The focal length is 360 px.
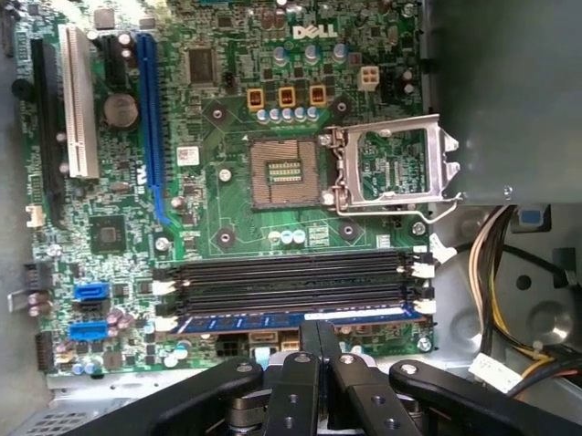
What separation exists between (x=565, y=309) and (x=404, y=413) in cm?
21.6

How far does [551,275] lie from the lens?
233mm

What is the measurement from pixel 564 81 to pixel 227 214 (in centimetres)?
17.0

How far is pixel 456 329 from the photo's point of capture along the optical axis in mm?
235

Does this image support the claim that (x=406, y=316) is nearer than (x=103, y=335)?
Yes

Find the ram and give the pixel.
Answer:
(300, 320)

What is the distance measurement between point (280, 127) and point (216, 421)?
0.165 meters

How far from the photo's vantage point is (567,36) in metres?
0.118

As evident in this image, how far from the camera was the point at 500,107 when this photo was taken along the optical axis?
0.156 metres

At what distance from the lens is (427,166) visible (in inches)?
8.07

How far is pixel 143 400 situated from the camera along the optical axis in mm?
88

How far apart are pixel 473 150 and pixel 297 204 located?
10.0 centimetres

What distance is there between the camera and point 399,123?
7.99 inches

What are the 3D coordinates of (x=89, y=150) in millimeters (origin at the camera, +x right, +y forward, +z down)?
(-118, 210, -39)

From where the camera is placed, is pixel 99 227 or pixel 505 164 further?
pixel 99 227

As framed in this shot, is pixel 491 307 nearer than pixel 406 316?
No

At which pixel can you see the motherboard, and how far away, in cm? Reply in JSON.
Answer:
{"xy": [226, 164], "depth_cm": 22.0}

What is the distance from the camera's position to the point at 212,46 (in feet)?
0.716

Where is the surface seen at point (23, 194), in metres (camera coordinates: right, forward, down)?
(-0.164, 0.219, -0.014)
